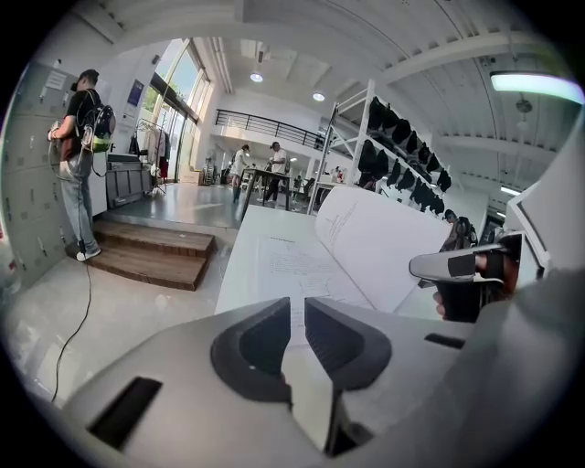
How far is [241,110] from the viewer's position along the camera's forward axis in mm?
4408

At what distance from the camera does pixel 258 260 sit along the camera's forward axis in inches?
9.36

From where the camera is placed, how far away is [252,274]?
0.656 ft

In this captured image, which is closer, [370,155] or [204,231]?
[370,155]

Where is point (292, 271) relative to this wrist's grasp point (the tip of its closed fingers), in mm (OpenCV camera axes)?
(-14, 15, 122)

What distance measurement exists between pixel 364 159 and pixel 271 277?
1070 millimetres

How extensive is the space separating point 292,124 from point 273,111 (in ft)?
3.270

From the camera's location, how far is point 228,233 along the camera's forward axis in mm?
1502

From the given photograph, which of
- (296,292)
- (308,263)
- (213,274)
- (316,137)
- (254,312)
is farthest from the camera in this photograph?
(316,137)

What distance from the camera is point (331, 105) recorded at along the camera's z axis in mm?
4517

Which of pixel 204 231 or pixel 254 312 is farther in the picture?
pixel 204 231

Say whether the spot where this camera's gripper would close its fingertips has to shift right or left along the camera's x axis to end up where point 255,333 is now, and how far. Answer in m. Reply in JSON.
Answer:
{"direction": "left", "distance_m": 0.030}

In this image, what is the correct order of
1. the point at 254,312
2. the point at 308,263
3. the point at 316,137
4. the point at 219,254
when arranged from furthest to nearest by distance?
the point at 316,137 > the point at 219,254 > the point at 308,263 > the point at 254,312

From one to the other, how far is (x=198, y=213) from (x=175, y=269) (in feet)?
3.350

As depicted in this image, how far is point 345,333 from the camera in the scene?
63 millimetres

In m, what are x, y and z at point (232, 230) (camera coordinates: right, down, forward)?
(-0.725, -0.005, 1.513)

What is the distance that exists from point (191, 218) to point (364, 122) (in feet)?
6.784

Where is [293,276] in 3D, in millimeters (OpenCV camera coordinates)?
(-2, 74, 218)

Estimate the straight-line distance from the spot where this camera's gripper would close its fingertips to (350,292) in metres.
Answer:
0.135

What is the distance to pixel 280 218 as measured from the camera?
56.8 centimetres

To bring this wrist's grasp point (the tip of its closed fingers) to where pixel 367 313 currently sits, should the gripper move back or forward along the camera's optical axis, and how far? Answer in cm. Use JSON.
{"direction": "back", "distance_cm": 4.3}

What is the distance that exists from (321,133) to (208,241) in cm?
654.1

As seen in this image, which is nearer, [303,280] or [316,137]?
[303,280]

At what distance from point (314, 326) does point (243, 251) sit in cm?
20.5

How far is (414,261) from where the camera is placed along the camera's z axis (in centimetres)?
13.0

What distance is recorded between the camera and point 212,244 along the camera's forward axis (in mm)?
1337

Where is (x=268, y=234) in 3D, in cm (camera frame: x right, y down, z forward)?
(-7.3, 0.9, 36.7)
